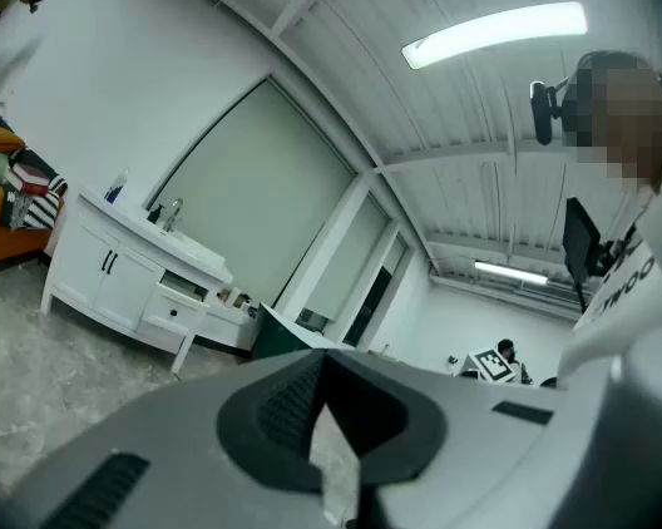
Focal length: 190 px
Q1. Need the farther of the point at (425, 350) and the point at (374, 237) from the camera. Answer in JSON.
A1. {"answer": "point at (425, 350)"}

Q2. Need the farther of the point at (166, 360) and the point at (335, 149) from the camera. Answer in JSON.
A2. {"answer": "point at (335, 149)"}

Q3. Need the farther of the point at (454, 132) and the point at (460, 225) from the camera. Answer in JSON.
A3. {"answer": "point at (460, 225)"}

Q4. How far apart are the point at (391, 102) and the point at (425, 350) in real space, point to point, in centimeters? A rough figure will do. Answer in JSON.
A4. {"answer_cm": 429}

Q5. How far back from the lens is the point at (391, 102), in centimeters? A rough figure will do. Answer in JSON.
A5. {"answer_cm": 147}

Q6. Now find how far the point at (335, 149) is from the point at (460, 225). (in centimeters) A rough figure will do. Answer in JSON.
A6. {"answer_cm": 218}

